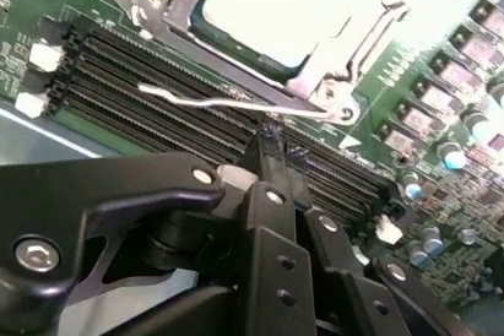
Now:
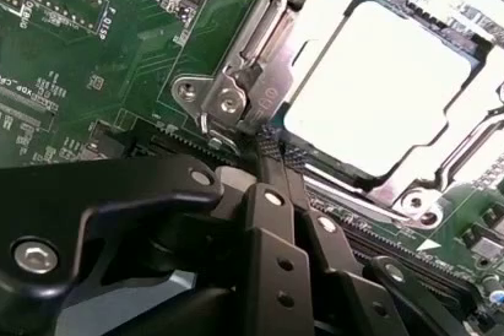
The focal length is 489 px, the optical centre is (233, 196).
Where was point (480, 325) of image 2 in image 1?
[392, 213]
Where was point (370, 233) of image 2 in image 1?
[295, 129]
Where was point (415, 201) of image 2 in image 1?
[328, 93]
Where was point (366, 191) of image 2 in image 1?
[283, 85]
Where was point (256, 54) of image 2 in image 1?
out of view
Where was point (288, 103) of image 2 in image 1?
out of view
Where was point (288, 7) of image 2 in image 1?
out of view
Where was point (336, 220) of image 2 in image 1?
[262, 114]
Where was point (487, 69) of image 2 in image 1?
out of view
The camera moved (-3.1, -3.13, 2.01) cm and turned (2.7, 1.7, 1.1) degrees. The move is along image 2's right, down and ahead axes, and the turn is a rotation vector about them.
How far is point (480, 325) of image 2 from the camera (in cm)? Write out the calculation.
Same point in image 1: (392, 213)
Lens distortion: small
Without the rotation = (392, 213) rotated by (-2.7, -1.7, -1.1) degrees = (377, 233)
Shift in x = 377 − 480 = -103 px
Pixels from centre = 377 − 233 = 144 px
Depth = (focal length × move right − pixels from centre × move ahead) / shift = (489 × (-3.1) − 144 × 2.01) / (-103) = (-1515.9 − 289.44) / (-103) = -1805.34 / (-103) = 17.5 cm
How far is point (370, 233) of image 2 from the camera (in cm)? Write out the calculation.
Same point in image 1: (295, 129)
Lens distortion: small
Without the rotation = (295, 129) rotated by (-2.7, -1.7, -1.1) degrees = (279, 151)
Shift in x = 279 − 370 = -91 px
Pixels from centre = 279 − 233 = 46 px
Depth = (focal length × move right − pixels from centre × move ahead) / shift = (489 × (-3.1) − 46 × 2.01) / (-91) = (-1515.9 − 92.46) / (-91) = -1608.36 / (-91) = 17.7 cm
